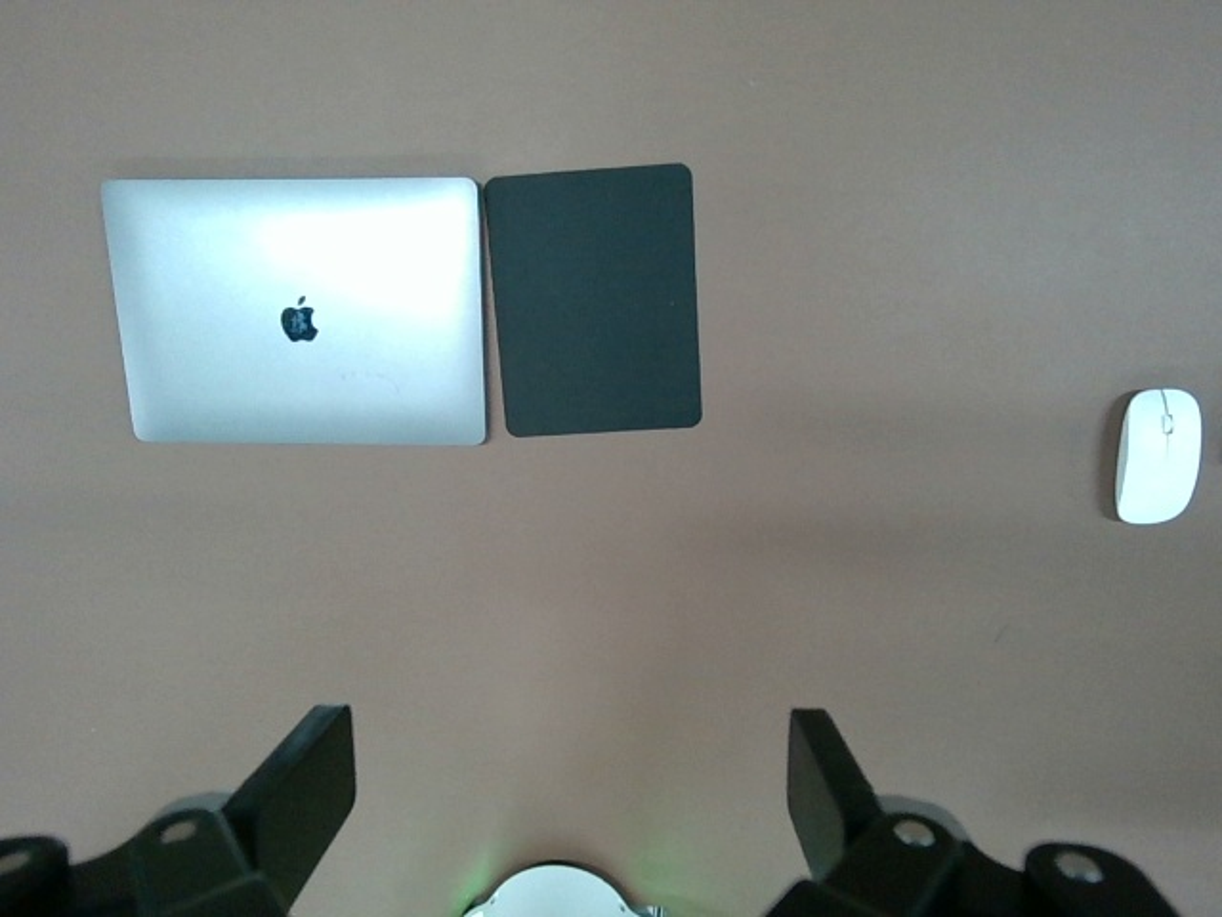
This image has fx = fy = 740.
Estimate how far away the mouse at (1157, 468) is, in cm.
61.4
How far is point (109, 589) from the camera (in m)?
0.660
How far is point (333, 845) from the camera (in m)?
0.712
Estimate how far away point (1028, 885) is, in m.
0.097
